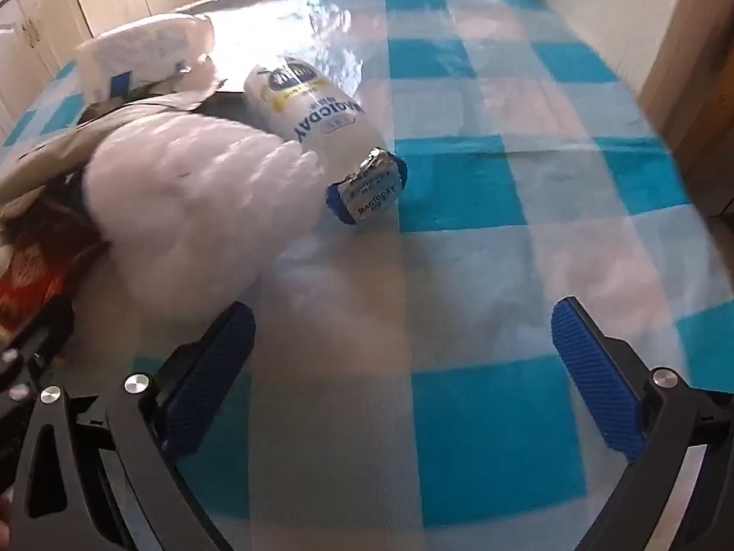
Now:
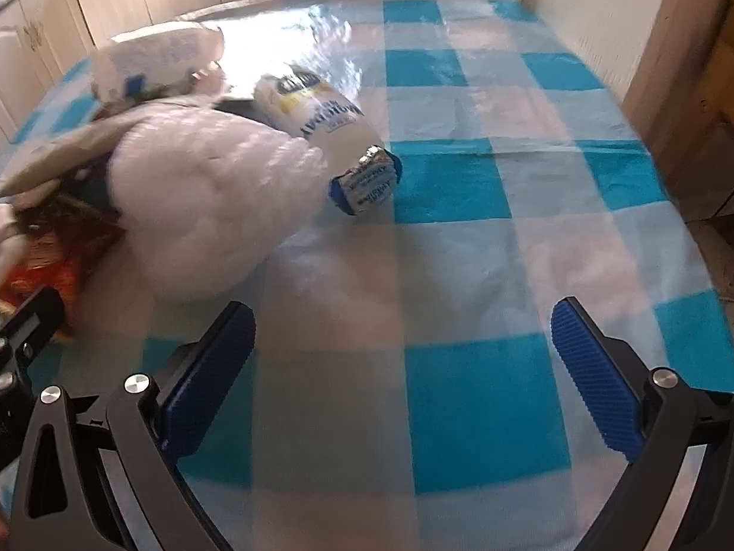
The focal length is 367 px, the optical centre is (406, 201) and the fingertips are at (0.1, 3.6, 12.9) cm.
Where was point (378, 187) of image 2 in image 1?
[381, 193]
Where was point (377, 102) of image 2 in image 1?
[379, 97]
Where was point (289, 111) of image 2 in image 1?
[281, 108]
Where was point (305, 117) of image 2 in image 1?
[299, 116]
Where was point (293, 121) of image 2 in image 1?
[286, 120]
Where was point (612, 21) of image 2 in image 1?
[627, 10]
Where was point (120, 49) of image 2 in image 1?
[102, 46]
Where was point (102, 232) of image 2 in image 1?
[89, 242]
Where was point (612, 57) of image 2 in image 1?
[626, 48]
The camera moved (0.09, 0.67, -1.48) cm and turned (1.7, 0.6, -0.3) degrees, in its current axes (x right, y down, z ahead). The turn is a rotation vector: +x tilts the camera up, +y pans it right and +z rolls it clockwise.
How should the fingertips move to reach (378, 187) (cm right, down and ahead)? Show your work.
In image 1: (381, 193)
Lens distortion: small
Corrected for the turn = (381, 193) rotated by (-1.7, -0.6, 0.3) degrees = (377, 204)
Shift in y = 204 - 187 = 17 px
Pixels from centre = 204 - 201 = 3 px
Depth = (focal length * move down - pixels from centre * move ahead) / shift = (367 * 0.67 - 3 * (-1.48)) / 17 = (245.89 - (-4.44)) / 17 = 250.33 / 17 = 14.7 cm
Right of the camera = (x - centre x) * depth / focal length = (378 - 406) * 14.7 / 367 = -1.1 cm
Down from the camera = (y - centre y) * depth / focal length = (187 - 201) * 14.7 / 367 = -0.6 cm
From the fingertips = (right, down, depth) - fingertips = (-1.1, -0.6, 14.7) - (0.1, 3.6, 12.9) = (-1.2, -4.2, 1.8) cm
Between the fingers? no
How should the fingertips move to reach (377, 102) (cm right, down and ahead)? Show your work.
In image 1: (379, 97)
Lens distortion: small
Corrected for the turn = (379, 97) rotated by (-1.7, -0.6, 0.3) degrees = (376, 108)
Shift in y = 108 - 102 = 6 px, too small to triangulate
Estimated depth ≈ 21.7 cm
Right of the camera ≈ -1.8 cm
Down from the camera ≈ -6.0 cm
From the fingertips = (right, down, depth) - fingertips = (-1.8, -6.0, 21.7) - (0.1, 3.6, 12.9) = (-1.9, -9.6, 8.8) cm
Between the fingers? no
